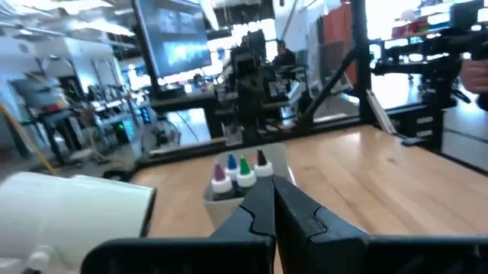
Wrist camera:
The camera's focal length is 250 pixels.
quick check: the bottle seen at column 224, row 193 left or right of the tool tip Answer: left
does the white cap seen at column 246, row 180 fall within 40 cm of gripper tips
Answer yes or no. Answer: yes
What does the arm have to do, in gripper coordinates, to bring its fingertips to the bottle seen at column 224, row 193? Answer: 4.1 cm left; 13.3 cm down; 20.3 cm forward
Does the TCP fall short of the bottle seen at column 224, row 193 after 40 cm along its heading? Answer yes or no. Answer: no
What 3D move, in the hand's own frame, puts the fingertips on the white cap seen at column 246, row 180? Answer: 1.0 cm left; 11.6 cm down; 21.1 cm forward
